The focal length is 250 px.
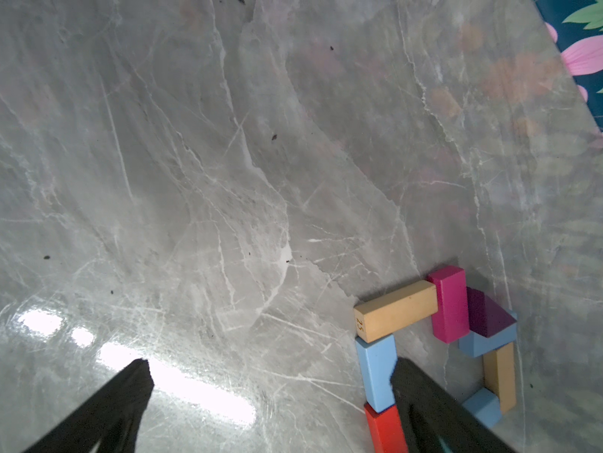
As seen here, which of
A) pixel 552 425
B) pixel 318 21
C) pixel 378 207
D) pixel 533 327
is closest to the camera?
pixel 318 21

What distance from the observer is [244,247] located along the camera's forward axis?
0.176m

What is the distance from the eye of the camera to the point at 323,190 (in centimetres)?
19.6

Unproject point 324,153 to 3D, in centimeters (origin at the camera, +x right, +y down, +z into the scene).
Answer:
(1.6, -5.1, 19.3)

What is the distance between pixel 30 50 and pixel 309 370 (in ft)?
0.859

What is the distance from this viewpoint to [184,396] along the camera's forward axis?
6.66 inches

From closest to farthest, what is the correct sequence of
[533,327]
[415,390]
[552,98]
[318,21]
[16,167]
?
1. [415,390]
2. [16,167]
3. [318,21]
4. [552,98]
5. [533,327]

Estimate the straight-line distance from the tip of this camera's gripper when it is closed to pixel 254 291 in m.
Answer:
0.092

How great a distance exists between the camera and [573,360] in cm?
36.4

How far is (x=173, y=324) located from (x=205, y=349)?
2.9cm

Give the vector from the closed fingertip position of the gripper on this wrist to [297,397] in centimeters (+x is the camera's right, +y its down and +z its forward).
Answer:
(0.4, 7.9, 11.1)

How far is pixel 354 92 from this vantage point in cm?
19.8

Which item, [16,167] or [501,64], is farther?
[501,64]

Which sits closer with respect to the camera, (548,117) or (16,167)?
(16,167)

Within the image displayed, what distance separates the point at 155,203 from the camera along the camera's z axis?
15.1 centimetres

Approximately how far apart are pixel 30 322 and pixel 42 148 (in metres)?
0.093

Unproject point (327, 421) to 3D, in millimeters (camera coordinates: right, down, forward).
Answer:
(21, 157, 219)

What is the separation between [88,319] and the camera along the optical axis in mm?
142

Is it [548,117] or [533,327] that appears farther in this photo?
[533,327]

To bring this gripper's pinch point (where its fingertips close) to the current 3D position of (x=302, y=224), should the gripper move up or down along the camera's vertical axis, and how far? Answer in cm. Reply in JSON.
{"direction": "up", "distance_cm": 5.2}

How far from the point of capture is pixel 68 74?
0.128m

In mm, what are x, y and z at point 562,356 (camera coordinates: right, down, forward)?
(329, 155, 353)

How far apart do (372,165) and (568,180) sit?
0.266 metres

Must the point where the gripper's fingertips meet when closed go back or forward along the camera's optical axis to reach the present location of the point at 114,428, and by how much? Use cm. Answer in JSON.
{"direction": "back", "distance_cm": 2.5}

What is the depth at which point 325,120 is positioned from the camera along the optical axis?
19.1 cm

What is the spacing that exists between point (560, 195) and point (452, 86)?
0.197 m

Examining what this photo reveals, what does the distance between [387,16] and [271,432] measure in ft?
1.043
